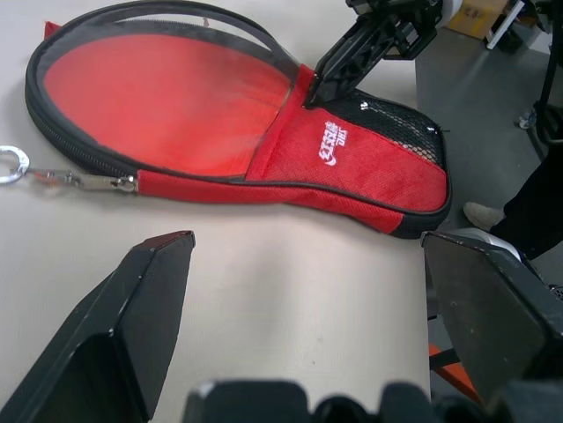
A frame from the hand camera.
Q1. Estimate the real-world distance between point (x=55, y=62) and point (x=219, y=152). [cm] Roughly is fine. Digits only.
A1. 11

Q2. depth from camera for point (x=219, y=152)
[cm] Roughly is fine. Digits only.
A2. 20

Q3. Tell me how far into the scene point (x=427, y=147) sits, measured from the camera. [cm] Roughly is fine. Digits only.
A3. 24

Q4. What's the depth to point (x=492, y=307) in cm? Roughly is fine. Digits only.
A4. 7

